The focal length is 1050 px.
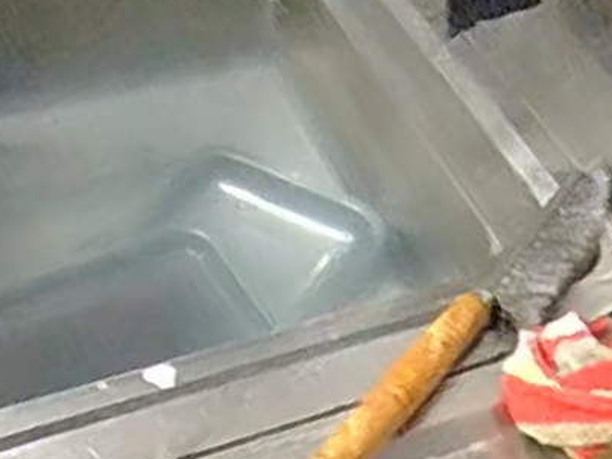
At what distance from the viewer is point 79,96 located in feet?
3.402

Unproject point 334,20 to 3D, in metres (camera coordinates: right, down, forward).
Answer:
(0.030, -0.217, 1.098)

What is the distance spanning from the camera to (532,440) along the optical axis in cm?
60.1

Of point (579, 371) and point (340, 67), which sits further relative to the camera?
point (340, 67)

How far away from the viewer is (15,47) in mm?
1030

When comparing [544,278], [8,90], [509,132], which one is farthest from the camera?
[8,90]

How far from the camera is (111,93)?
3.459 ft

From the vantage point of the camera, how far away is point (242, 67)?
3.741 ft

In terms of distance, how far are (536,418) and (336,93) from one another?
0.597 m

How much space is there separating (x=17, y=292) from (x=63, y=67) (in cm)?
31.6

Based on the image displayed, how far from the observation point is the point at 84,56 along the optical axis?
3.484ft

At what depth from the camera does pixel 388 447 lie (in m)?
0.592

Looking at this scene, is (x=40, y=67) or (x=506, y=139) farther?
(x=40, y=67)

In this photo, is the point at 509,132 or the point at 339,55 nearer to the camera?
the point at 509,132

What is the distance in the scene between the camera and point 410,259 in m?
0.901

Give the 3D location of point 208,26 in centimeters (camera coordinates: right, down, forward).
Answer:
(-10.1, -21.2, 111.1)

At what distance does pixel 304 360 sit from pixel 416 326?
0.078 meters

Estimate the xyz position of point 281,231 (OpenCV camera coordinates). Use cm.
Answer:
(-2.1, 0.2, 92.9)

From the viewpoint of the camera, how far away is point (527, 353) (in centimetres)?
60.8

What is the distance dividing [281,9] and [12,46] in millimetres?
277

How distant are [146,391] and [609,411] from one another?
26.6 cm

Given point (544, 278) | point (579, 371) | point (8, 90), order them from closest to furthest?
point (579, 371), point (544, 278), point (8, 90)

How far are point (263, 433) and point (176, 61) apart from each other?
0.614m
